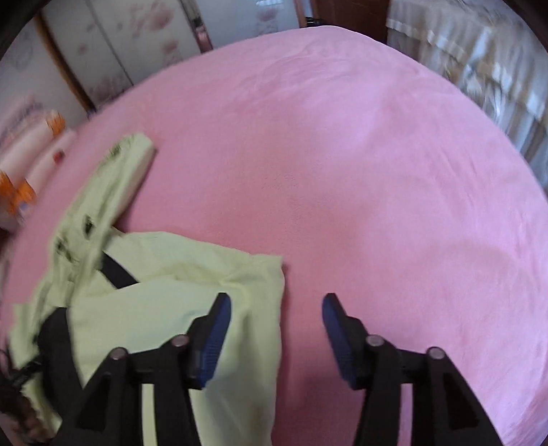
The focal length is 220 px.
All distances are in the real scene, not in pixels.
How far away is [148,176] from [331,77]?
1.166 feet

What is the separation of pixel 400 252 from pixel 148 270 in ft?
0.705

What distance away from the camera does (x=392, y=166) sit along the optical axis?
0.195m

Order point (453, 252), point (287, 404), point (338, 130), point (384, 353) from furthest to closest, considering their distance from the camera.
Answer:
point (338, 130), point (453, 252), point (287, 404), point (384, 353)

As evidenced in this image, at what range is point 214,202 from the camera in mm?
222

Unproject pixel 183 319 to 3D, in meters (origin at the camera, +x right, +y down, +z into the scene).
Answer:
(-0.068, 0.070, 0.143)

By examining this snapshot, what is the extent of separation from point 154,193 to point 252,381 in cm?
24.9

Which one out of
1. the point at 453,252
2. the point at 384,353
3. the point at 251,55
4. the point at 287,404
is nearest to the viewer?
the point at 384,353

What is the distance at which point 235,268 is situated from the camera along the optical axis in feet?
0.548

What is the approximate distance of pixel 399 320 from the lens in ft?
0.404

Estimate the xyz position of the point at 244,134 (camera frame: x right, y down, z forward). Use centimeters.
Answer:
(-4.0, -12.0, 28.1)

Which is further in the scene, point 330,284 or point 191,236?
point 191,236

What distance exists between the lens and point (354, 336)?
0.249 feet

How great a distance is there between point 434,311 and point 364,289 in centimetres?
5.8

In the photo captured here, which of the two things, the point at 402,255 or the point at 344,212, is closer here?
the point at 402,255

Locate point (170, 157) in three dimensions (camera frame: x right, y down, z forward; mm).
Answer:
(-156, -102, 302)

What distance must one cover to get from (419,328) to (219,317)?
0.428 ft

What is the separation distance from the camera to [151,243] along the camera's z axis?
19.3 cm

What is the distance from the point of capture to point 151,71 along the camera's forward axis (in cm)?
135.2

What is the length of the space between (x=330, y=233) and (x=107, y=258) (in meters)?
0.240

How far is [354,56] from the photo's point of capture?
1.282ft

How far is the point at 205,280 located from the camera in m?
0.167

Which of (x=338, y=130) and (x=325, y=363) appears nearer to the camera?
(x=325, y=363)
